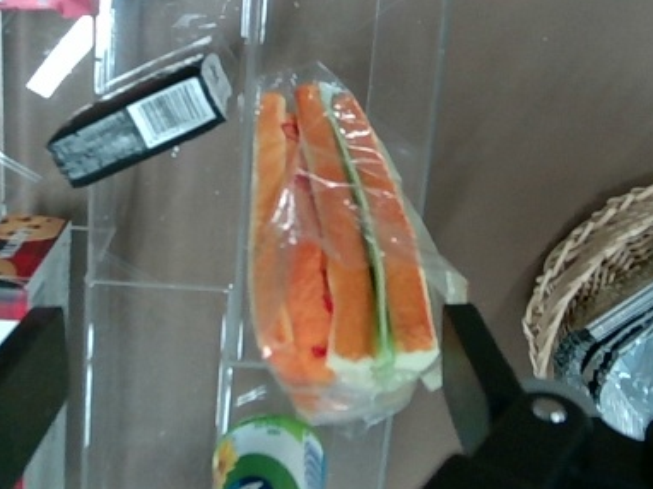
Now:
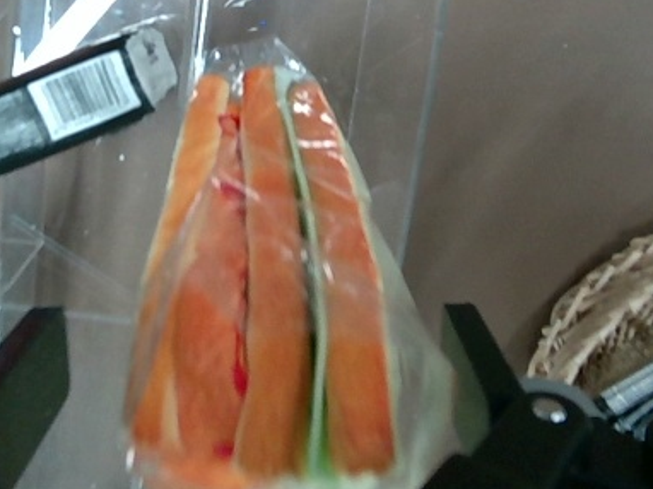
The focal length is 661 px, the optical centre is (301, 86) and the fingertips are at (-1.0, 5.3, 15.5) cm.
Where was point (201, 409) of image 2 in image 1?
[305, 323]
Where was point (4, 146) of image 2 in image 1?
[111, 154]
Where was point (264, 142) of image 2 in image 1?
[319, 143]
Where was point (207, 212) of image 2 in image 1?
[293, 196]
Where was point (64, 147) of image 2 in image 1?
[156, 153]
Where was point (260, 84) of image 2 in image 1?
[310, 99]
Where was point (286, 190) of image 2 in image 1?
[341, 177]
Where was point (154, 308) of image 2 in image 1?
[265, 262]
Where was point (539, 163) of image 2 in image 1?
[529, 137]
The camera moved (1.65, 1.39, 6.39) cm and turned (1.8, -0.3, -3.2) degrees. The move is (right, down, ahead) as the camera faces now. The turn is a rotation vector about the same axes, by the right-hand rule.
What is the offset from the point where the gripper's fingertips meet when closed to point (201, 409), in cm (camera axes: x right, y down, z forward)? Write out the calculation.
Same point in image 1: (305, 323)
Lens distortion: small
Without the rotation = (305, 323) rotated by (-1.8, 0.3, 3.2) degrees = (295, 347)
Shift in x = 295 − 201 = 94 px
Pixels from centre = 295 − 301 = -6 px
Depth = (focal length × move right − pixels from centre × move ahead) ÷ shift = (661 × 1.65 − (-6) × 6.39) ÷ 94 = (1090.65 − (-38.34)) ÷ 94 = 1128.99 ÷ 94 = 12.0 cm
Right of the camera = (x − centre x) × depth ÷ focal length = (201 − 301) × 12.0 ÷ 661 = -1.8 cm
Down from the camera = (y − centre y) × depth ÷ focal length = (409 − 86) × 12.0 ÷ 661 = 5.9 cm
Offset = (right, down, depth) − fingertips = (-1.8, 5.9, 12.0) − (-1.0, 5.3, 15.5) = (-0.8, 0.6, -3.5) cm
Between the fingers? maybe
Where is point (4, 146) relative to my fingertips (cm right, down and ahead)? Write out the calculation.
Same point in image 1: (111, 154)
Lens distortion: small
Without the rotation = (111, 154) rotated by (-1.8, 0.3, 3.2) degrees = (110, 164)
Shift in x = 110 − 4 = 106 px
Pixels from centre = 110 − 301 = -191 px
Depth = (focal length × move right − pixels from centre × move ahead) ÷ shift = (661 × 1.65 − (-191) × 6.39) ÷ 106 = (1090.65 − (-1220.49)) ÷ 106 = 2311.14 ÷ 106 = 21.8 cm
Right of the camera = (x − centre x) × depth ÷ focal length = (4 − 301) × 21.8 ÷ 661 = -9.8 cm
Down from the camera = (y − centre y) × depth ÷ focal length = (146 − 86) × 21.8 ÷ 661 = 2.0 cm
Offset = (right, down, depth) − fingertips = (-9.8, 2.0, 21.8) − (-1.0, 5.3, 15.5) = (-8.8, -3.3, 6.3) cm
Between the fingers? no
